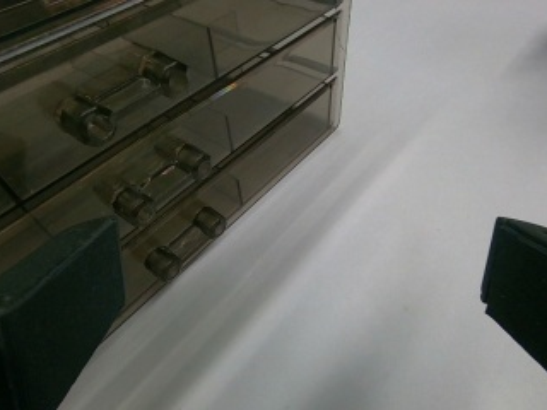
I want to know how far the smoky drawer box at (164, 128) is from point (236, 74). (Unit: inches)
about 1.4 inches
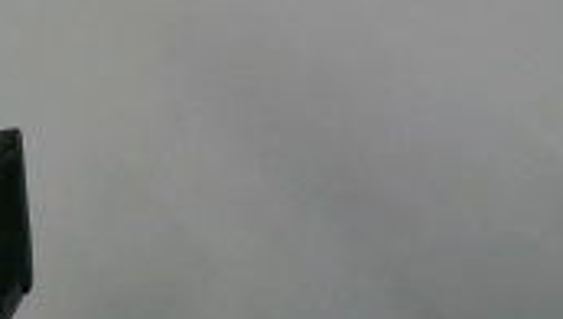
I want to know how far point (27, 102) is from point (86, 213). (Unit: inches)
about 1.4 inches
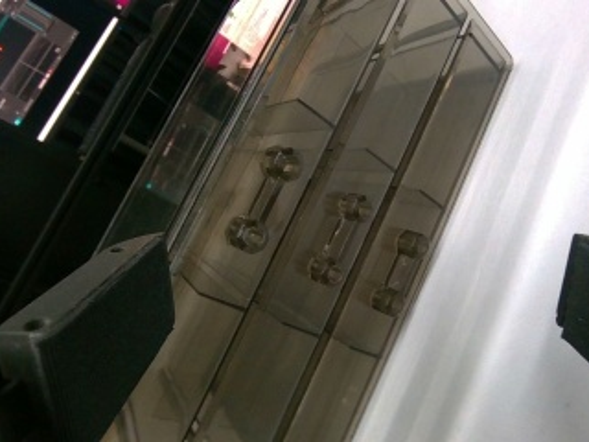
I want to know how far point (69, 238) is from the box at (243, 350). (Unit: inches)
about 46.5 inches
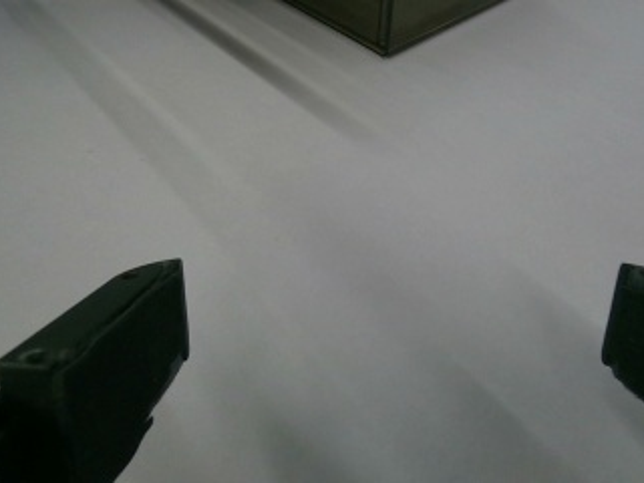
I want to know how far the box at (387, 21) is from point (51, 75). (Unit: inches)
about 6.6 inches
